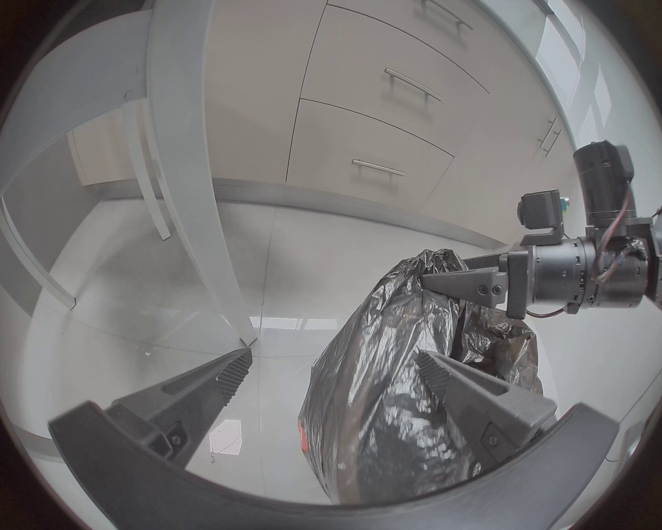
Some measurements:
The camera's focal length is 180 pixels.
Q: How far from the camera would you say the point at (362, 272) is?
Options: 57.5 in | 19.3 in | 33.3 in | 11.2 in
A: 19.3 in
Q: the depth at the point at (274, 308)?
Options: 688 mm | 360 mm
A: 360 mm
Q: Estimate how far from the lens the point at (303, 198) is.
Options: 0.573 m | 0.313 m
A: 0.573 m
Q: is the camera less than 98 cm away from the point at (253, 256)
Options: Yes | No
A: Yes
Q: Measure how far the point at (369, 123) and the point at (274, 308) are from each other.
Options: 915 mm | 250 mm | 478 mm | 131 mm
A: 478 mm
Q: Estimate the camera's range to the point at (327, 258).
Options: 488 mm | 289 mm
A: 488 mm
